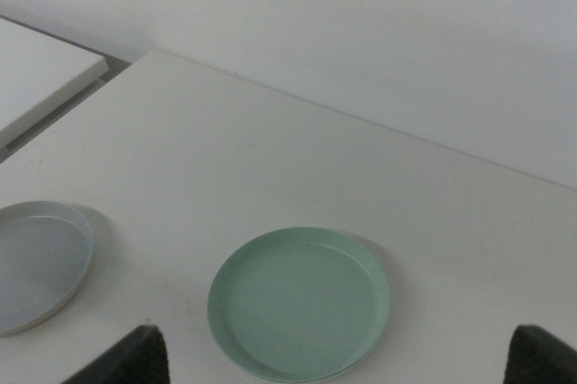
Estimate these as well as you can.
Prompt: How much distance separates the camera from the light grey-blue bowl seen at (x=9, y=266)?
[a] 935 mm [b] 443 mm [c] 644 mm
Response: [c] 644 mm

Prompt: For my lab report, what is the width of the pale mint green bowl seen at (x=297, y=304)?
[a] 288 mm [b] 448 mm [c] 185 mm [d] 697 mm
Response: [c] 185 mm

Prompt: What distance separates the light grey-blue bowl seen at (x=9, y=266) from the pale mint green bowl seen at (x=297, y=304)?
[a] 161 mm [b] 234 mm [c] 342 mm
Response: [c] 342 mm

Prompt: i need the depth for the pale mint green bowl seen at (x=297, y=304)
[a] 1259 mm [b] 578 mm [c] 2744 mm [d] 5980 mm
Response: [b] 578 mm

